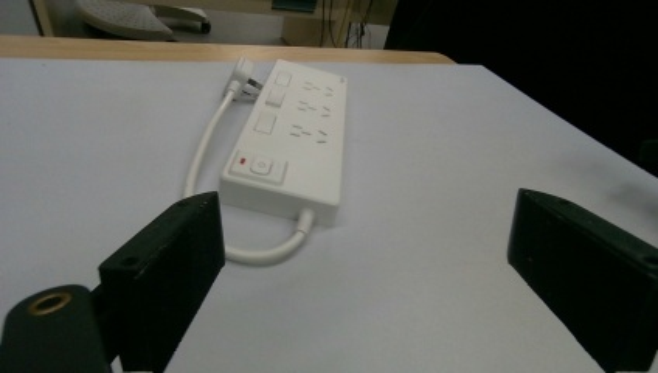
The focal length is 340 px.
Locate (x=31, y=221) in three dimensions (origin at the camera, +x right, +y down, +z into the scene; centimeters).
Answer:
(-17.6, 2.0, 19.7)

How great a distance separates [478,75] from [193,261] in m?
0.647

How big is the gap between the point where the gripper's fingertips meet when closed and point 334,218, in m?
0.135

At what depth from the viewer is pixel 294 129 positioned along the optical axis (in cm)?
29.1

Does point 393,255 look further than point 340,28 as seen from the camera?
No

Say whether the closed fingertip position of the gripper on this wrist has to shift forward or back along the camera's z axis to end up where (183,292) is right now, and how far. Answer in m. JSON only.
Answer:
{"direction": "back", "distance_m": 0.037}

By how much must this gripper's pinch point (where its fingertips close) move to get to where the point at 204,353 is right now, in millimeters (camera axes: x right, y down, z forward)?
(-73, 77, 56)

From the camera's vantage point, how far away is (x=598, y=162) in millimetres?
466

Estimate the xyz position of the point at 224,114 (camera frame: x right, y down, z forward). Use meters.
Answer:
(-0.101, -0.070, 0.324)

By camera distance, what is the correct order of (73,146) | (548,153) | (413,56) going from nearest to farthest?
(73,146), (548,153), (413,56)

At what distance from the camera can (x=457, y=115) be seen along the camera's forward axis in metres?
0.459

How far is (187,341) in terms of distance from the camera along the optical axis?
6.75 inches

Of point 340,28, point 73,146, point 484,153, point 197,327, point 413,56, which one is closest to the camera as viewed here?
point 197,327

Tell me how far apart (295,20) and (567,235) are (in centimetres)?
213.6

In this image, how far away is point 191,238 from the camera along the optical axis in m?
0.080

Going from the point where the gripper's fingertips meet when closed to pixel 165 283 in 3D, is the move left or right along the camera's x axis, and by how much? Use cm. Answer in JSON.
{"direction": "left", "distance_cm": 4.4}

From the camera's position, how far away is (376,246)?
0.825 feet

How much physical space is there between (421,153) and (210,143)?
21.5 cm

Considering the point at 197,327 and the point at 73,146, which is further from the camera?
the point at 73,146

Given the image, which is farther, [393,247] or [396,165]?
[396,165]

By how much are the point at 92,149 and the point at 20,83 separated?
108mm

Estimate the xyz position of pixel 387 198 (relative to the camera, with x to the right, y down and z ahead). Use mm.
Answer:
(50, 10, 295)

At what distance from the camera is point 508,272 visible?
26.5cm

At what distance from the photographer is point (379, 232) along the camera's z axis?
0.863ft

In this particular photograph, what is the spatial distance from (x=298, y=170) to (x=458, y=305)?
0.148 metres

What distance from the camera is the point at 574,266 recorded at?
75 mm

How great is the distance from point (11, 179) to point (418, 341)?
27.6cm
